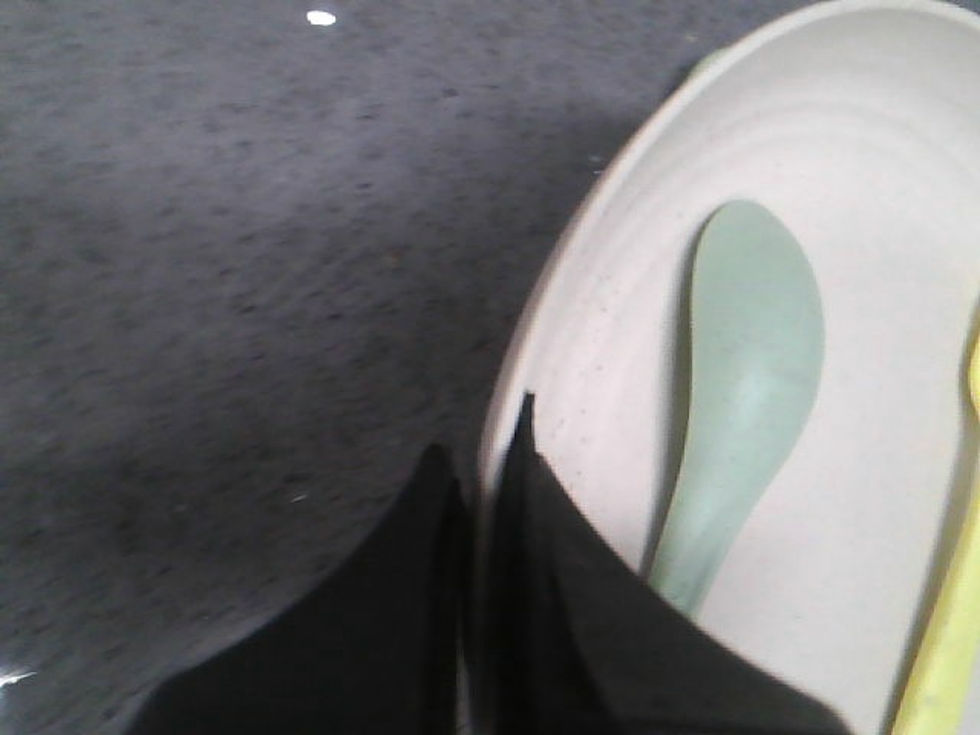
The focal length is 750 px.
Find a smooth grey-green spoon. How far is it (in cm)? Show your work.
Position in the image: (757, 317)
Endpoints: (723, 557), (771, 214)
Apparent span = sqrt((771 - 723)^2 + (557 - 214)^2) = 346 px
True span ≈ 8.2 cm
Distance = focal length * true span / apparent span = 750 * 8.2 / 346 = 17.8 cm
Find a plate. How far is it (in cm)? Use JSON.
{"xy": [835, 118], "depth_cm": 18.1}
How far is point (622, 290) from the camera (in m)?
0.159
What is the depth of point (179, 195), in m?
0.210
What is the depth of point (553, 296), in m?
0.122
